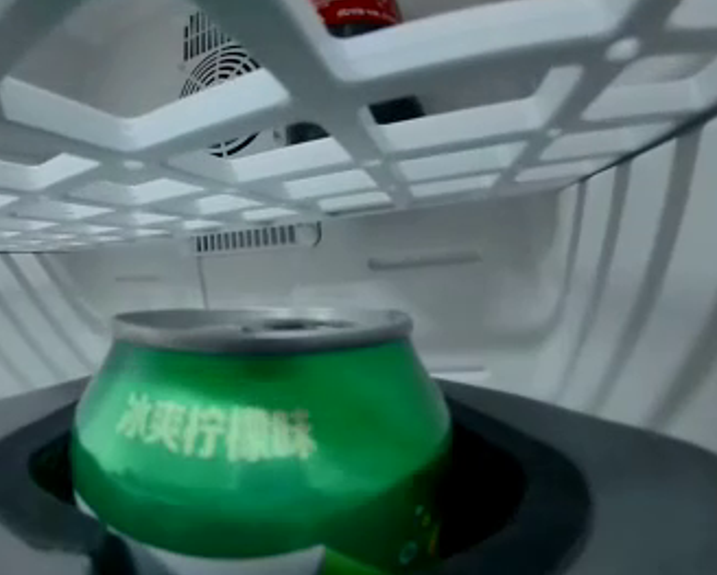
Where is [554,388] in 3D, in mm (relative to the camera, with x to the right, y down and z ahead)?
(100, 53, 166)

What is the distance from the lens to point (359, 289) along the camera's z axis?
0.187m

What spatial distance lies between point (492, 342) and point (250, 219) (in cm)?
13.5

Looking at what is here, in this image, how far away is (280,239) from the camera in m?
0.193

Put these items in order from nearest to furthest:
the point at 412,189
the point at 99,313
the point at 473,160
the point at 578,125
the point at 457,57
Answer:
the point at 457,57
the point at 578,125
the point at 473,160
the point at 412,189
the point at 99,313

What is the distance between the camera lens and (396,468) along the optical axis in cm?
7.0

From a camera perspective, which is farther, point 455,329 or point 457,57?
point 455,329

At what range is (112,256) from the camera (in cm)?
22.4

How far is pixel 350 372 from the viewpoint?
0.229ft

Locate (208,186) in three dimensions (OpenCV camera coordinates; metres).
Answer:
(-0.034, -0.022, 0.067)

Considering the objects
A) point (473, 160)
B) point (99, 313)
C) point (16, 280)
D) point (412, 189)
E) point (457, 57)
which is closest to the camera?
point (457, 57)

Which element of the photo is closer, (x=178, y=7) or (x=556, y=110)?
(x=556, y=110)

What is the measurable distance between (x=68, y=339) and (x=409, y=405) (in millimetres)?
292

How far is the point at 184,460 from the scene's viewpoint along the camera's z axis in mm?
55

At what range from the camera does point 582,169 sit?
101mm

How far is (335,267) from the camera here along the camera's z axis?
0.619 feet

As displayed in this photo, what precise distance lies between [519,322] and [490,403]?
90 millimetres

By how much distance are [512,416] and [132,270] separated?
0.260 meters

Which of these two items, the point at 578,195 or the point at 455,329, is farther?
the point at 455,329

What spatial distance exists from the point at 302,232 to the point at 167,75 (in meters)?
0.171

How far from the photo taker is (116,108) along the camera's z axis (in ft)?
0.675

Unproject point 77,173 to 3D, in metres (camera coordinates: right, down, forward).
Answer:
(-0.054, -0.020, 0.046)

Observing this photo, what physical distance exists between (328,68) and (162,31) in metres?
0.290
